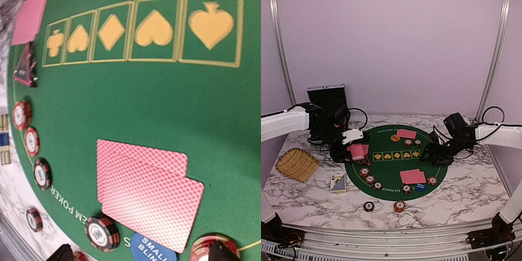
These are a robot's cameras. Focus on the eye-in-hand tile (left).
What side-to-side motion aligns the claw with the dark chip located at x=101, y=233? Answer: 3.7 cm to the left, approximately.
How far off are the gripper fingertips from the blue disc located at x=153, y=254? Answer: The blue disc located at x=153, y=254 is 9.2 cm away.
How far does the arm still need to advance before the fingertips are even with the dark chip located at x=101, y=233? Answer: Looks like 8.2 cm.
